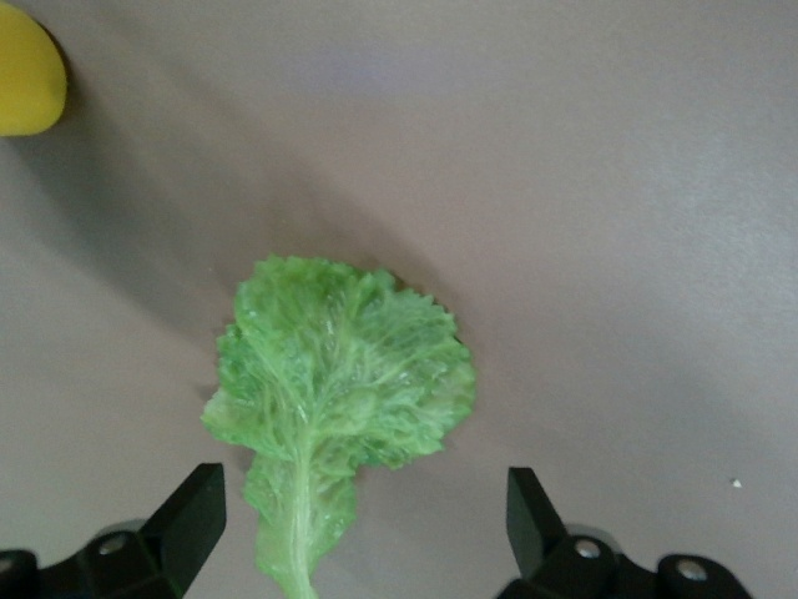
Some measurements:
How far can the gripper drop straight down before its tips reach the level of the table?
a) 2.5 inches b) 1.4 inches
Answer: a) 2.5 inches
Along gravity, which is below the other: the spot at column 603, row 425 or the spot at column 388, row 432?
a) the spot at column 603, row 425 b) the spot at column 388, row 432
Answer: a) the spot at column 603, row 425
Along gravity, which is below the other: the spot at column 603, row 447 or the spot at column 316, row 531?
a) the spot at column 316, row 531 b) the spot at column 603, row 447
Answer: b) the spot at column 603, row 447
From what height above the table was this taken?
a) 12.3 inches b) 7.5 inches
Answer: b) 7.5 inches
